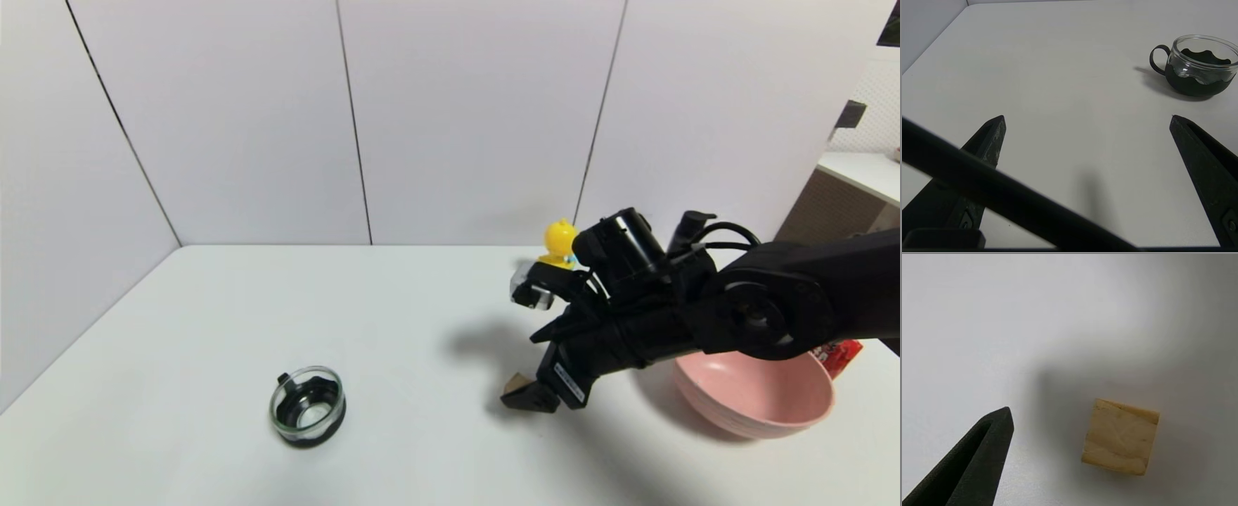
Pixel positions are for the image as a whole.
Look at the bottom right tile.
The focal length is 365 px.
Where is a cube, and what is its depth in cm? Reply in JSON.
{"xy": [1121, 436], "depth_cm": 13.8}
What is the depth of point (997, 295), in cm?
16.4
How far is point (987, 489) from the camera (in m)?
0.10
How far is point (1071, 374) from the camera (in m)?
0.16
